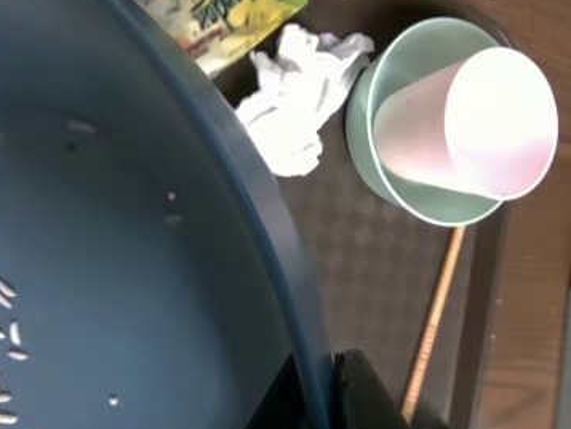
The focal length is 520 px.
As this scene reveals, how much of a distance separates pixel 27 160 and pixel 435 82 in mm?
199

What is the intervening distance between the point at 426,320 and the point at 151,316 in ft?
0.855

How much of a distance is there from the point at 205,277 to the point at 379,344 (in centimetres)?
24.6

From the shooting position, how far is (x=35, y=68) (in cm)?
11.2

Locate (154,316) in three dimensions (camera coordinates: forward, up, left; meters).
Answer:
(0.123, -0.023, 0.030)

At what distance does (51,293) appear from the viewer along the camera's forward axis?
13.1cm

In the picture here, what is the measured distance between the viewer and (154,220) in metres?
0.116

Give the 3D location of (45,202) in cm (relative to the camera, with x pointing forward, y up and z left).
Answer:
(12.5, 0.3, 5.6)

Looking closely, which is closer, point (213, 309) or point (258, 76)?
point (213, 309)

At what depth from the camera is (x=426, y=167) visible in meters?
0.264

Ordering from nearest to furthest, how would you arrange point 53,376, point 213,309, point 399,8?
point 213,309, point 53,376, point 399,8

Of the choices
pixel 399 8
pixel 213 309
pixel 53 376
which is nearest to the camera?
pixel 213 309

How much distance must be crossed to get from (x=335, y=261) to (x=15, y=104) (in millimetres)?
225

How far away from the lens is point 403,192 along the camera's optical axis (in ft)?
1.001

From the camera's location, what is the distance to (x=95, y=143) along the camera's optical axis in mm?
116

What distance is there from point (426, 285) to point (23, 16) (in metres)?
0.296

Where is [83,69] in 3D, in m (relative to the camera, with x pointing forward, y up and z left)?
(0.106, 0.029, 0.041)

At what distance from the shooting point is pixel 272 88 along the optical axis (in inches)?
10.46

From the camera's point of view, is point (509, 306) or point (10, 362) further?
point (509, 306)

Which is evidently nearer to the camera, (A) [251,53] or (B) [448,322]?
(A) [251,53]

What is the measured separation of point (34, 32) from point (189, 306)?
0.213ft

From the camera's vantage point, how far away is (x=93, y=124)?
0.114 meters

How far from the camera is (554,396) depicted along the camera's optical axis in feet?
1.334
